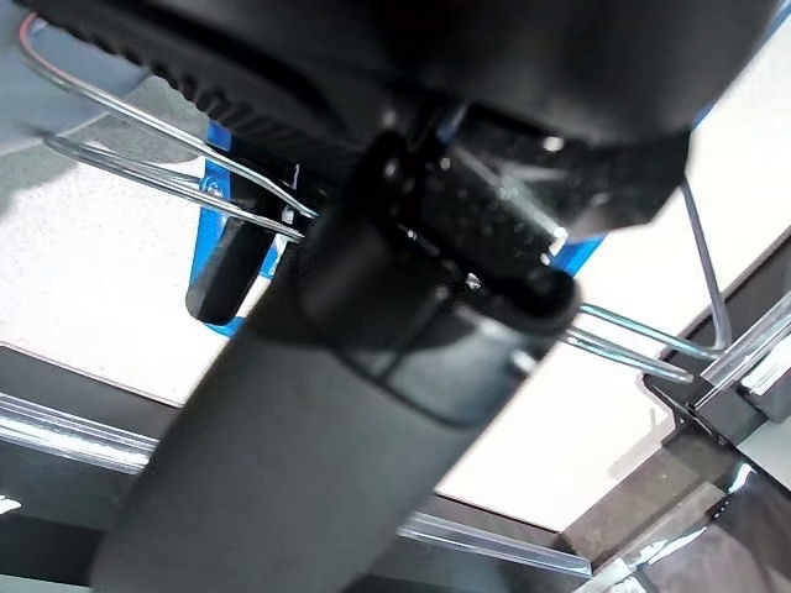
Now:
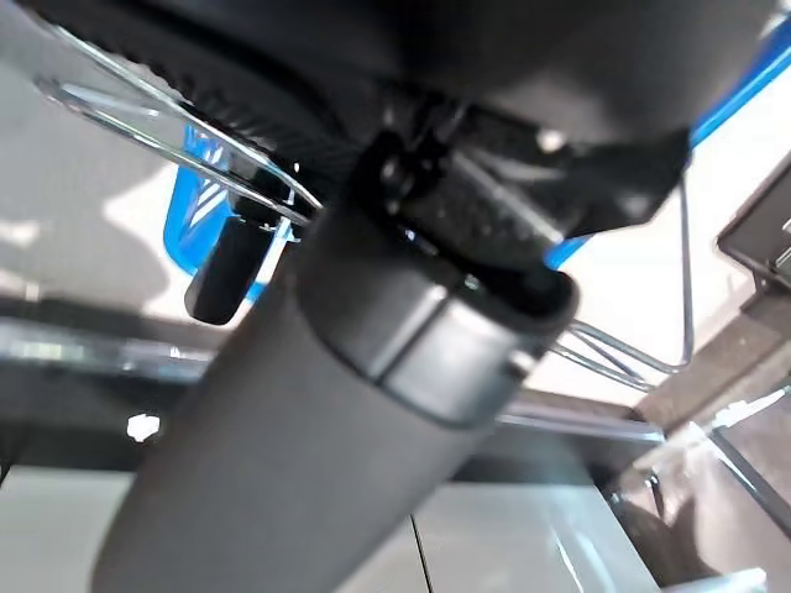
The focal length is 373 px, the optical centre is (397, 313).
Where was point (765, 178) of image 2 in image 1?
[683, 328]
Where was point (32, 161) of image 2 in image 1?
out of view
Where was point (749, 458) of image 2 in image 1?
out of view
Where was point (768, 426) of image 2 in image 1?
[688, 568]
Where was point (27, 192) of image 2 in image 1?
out of view
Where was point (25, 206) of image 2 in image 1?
out of view
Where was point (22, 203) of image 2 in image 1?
out of view
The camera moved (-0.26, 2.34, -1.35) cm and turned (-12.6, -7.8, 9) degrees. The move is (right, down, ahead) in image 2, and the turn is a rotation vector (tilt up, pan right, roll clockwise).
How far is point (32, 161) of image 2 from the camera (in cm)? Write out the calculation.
Same point in image 1: out of view, so can't triangulate
Depth by eye ≈ 49.1 cm
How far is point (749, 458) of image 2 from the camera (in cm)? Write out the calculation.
Same point in image 1: out of view, so can't triangulate
Depth by eye ≈ 111.4 cm
